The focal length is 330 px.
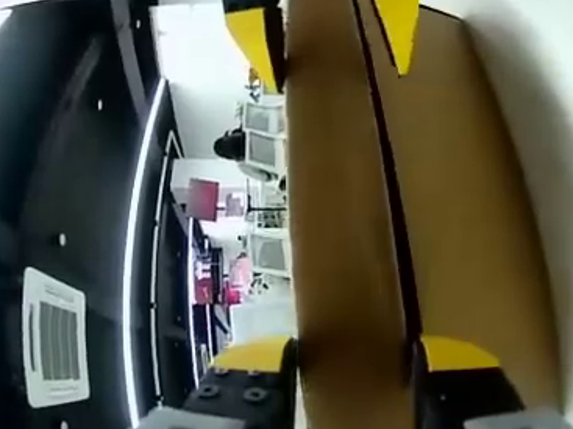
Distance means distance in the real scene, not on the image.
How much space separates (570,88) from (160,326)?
570.5 centimetres

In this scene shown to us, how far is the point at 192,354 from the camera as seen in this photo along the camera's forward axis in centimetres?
554.3

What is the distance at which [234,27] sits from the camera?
139 millimetres

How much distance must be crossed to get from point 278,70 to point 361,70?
0.042 meters

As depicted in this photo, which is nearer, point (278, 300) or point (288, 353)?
point (288, 353)

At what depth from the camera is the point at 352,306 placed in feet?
0.393

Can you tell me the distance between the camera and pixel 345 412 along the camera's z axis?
0.106 m

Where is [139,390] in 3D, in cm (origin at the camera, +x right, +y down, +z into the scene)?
(-216.9, 245.9, 382.6)

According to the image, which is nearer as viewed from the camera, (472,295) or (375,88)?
(472,295)

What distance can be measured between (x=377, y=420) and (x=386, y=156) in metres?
0.116

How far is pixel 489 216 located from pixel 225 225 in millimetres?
4383

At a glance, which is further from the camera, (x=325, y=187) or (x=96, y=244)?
(x=96, y=244)

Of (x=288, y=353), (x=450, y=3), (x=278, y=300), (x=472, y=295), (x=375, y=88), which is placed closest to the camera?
(x=288, y=353)

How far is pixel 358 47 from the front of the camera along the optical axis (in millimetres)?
157

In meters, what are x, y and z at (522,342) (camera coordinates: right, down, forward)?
(0.116, 0.069, 0.126)

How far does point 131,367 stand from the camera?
3.648m

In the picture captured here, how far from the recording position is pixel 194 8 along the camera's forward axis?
441.8cm

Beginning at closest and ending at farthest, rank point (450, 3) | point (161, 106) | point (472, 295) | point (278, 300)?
point (472, 295) → point (450, 3) → point (278, 300) → point (161, 106)

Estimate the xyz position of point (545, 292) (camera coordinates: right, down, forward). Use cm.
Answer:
(13.9, 4.7, 13.6)

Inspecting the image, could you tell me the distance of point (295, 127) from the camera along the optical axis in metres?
0.146

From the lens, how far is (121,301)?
3.747 m

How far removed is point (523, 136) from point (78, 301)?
3.421 meters

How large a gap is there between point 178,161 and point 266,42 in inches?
233.88
